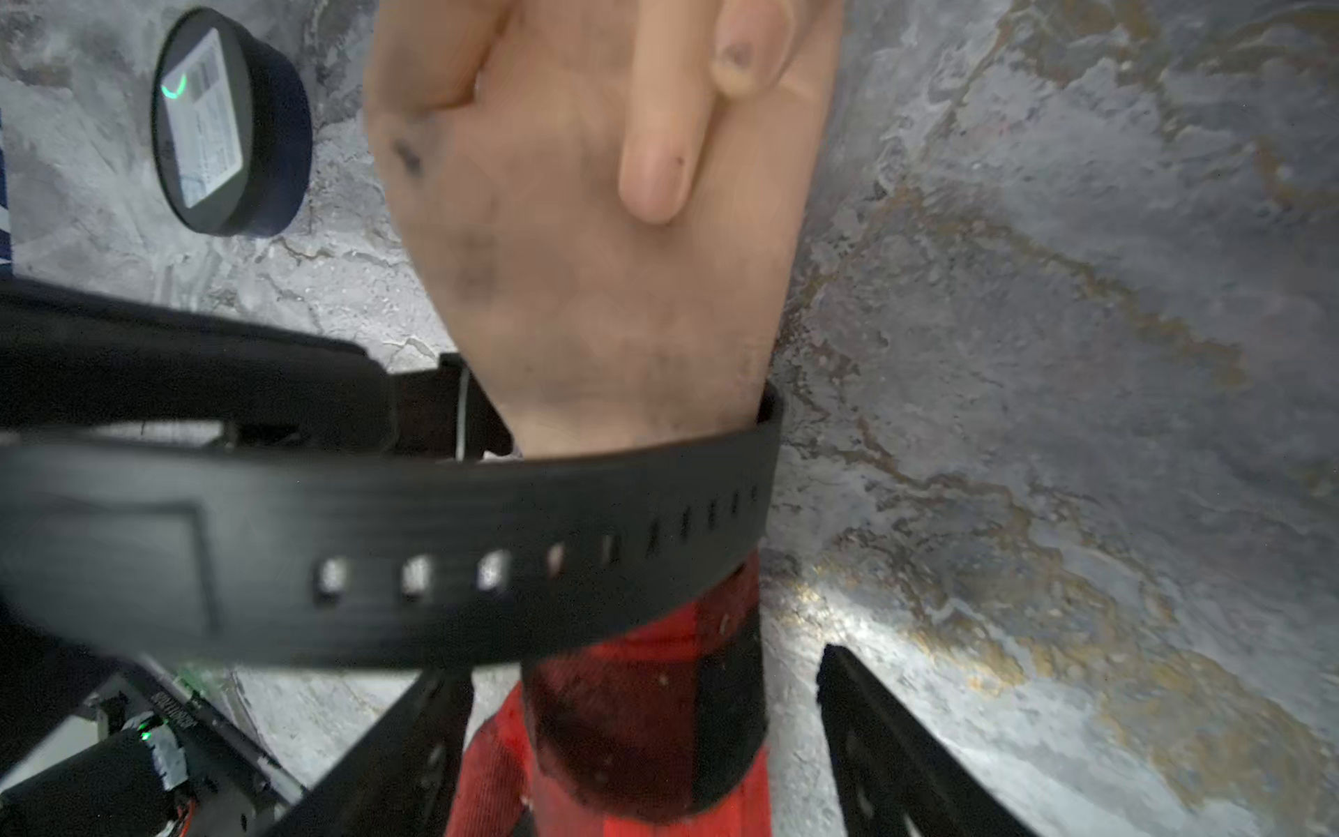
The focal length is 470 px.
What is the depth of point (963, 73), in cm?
10.8
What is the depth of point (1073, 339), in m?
0.10
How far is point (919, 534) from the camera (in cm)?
11.9
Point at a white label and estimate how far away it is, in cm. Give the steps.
Pixel: (202, 117)
Endpoints: (187, 55), (213, 191)
Span in the image = √((213 − 187)² + (191 − 55)²) = 138 px
Real span ≈ 5.5 cm
Distance = focal length × real span ÷ span in the image = 470 × 5.5 ÷ 138 = 18.7 cm
